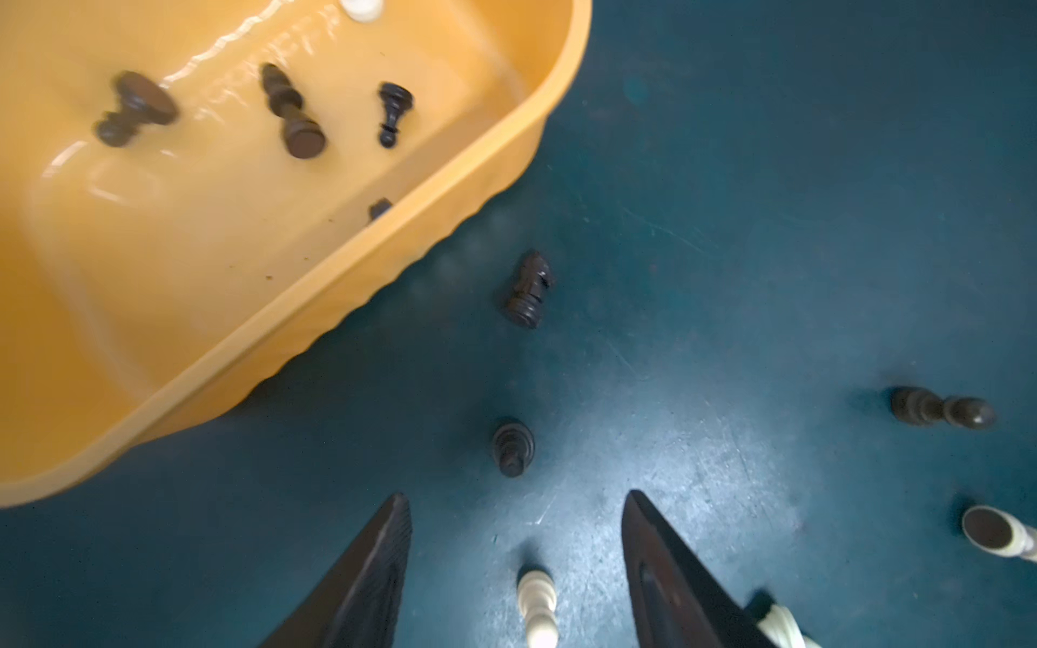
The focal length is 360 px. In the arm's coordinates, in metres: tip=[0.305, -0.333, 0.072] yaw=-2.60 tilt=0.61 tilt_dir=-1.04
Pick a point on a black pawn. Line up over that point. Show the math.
Black pawn: at (511, 449)
Spot straight below the gripper: (513, 470)
Gap right in the image: about -0.001 m
Gap up in the image: about 0.008 m
Image right, in the arm's axes = (cos(yaw), sin(yaw)) = (cos(-2.60), sin(-2.60)) = (-0.857, -0.516)
Image up, in the arm's axes = (-sin(yaw), cos(yaw)) = (0.516, -0.857)
Move = gap right * image right + gap up * image up = -0.001 * (-0.857, -0.516) + 0.008 * (0.516, -0.857) = (0.005, -0.006) m
Goal = tip + move = (0.305, -0.333) + (0.005, -0.006) = (0.310, -0.339) m
Distance to move = sqrt(0.005^2 + (-0.006)^2) = 0.008 m
Lined up to begin with (within 0.02 m)? 0.008 < 0.02, so yes
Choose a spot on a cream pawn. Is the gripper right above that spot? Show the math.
Cream pawn: at (538, 611)
Spot straight below the gripper: (513, 470)
Gap right in the image: about 0.008 m
Gap up in the image: about -0.045 m
Image right, in the arm's axes = (cos(yaw), sin(yaw)) = (cos(-2.60), sin(-2.60)) = (-0.857, -0.516)
Image up, in the arm's axes = (-sin(yaw), cos(yaw)) = (0.516, -0.857)
Move = gap right * image right + gap up * image up = 0.008 * (-0.857, -0.516) + (-0.045) * (0.516, -0.857) = (-0.030, 0.034) m
Goal = tip + move = (0.305, -0.333) + (-0.030, 0.034) = (0.275, -0.299) m
Distance to move = sqrt((-0.030)^2 + 0.034^2) = 0.045 m
Lined up (within 0.02 m)? 0.045 >= 0.02, so no
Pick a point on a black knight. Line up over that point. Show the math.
Black knight: at (527, 290)
Spot straight below the gripper: (513, 470)
Gap right in the image: about 0.006 m
Gap up in the image: about 0.069 m
Image right, in the arm's axes = (cos(yaw), sin(yaw)) = (cos(-2.60), sin(-2.60)) = (-0.857, -0.516)
Image up, in the arm's axes = (-sin(yaw), cos(yaw)) = (0.516, -0.857)
Move = gap right * image right + gap up * image up = 0.006 * (-0.857, -0.516) + 0.069 * (0.516, -0.857) = (0.030, -0.062) m
Goal = tip + move = (0.305, -0.333) + (0.030, -0.062) = (0.335, -0.395) m
Distance to move = sqrt(0.030^2 + (-0.062)^2) = 0.069 m
Lined up to begin with (within 0.02 m)? 0.069 >= 0.02, so no
